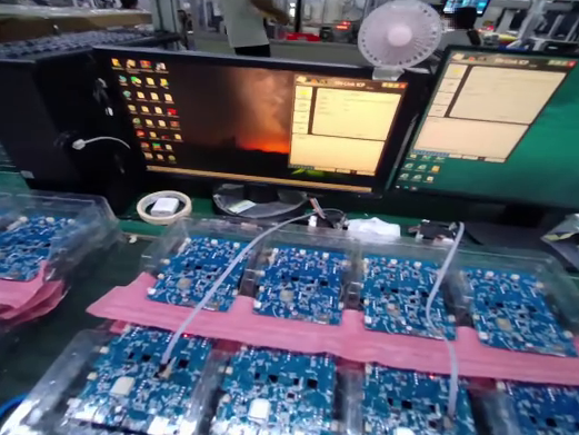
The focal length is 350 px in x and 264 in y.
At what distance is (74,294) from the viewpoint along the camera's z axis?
1.649 feet

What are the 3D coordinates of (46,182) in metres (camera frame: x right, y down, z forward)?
(-0.410, -0.080, 0.594)

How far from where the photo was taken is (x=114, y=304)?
0.44m

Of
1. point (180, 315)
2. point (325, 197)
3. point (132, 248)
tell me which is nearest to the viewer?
point (180, 315)

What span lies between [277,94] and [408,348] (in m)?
0.45

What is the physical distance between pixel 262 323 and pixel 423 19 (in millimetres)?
499

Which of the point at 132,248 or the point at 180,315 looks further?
the point at 132,248

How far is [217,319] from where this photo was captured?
435mm

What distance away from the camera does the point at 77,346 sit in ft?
1.24

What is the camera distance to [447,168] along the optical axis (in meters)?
0.56

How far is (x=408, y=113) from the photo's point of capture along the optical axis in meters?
0.48

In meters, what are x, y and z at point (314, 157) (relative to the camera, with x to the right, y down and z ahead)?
(0.042, -0.133, 0.571)

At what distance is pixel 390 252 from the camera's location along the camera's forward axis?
53.9 centimetres

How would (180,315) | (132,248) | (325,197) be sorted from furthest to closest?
1. (325,197)
2. (132,248)
3. (180,315)

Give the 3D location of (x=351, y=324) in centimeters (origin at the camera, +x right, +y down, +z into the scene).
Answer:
(7.5, 16.5, 44.1)

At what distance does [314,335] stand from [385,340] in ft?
0.26

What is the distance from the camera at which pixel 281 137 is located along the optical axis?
538mm

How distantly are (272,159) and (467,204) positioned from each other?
453mm

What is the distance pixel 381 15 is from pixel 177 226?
0.45m

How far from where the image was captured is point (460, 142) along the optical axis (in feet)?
1.67

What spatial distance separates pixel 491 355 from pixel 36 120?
0.70m
